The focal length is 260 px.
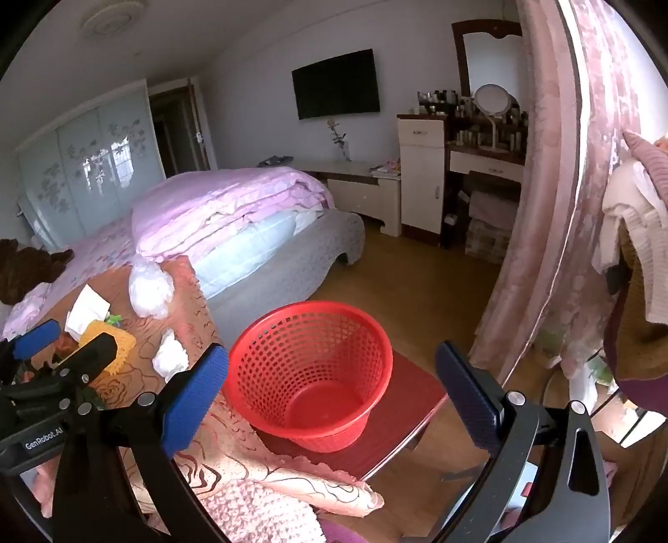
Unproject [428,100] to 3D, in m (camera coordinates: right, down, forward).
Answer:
(0.593, -1.066, 1.217)

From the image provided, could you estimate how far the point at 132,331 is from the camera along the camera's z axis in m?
0.288

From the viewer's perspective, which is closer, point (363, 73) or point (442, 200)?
point (442, 200)

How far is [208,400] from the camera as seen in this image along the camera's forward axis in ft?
0.281

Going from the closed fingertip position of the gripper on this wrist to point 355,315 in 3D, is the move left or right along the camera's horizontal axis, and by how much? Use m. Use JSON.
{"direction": "right", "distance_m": 0.031}

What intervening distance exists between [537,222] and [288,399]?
0.619m

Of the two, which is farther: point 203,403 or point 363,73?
point 363,73

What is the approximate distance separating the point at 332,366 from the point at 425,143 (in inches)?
49.40

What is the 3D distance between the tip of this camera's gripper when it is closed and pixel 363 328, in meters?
0.222

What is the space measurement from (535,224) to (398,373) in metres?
0.434

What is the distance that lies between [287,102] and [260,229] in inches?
76.99

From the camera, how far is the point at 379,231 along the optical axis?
1735mm

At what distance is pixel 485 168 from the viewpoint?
102.6 cm

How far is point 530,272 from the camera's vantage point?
474mm

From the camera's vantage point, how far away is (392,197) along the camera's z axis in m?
1.527

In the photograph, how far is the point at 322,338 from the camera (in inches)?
15.74

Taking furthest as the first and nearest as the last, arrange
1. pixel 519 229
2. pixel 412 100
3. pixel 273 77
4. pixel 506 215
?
pixel 273 77 > pixel 412 100 > pixel 506 215 > pixel 519 229

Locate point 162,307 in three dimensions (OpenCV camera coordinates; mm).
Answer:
(-232, 44, 295)

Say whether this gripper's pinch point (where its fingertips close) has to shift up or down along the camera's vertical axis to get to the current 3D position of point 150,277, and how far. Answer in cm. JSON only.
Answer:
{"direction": "up", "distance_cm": 3.3}

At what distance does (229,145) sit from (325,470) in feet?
13.226

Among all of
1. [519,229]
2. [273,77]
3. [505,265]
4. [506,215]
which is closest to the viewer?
[519,229]

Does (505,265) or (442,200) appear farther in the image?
(442,200)

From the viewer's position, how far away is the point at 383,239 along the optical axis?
162.8cm

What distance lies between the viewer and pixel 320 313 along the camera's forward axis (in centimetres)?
37.9

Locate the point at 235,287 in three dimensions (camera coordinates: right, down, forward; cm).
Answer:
(-37.4, 4.8, 95.6)

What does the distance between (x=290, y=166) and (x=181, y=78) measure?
2.959 meters

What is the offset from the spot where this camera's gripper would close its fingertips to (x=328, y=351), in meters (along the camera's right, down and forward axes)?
(-0.006, 0.089, 0.282)
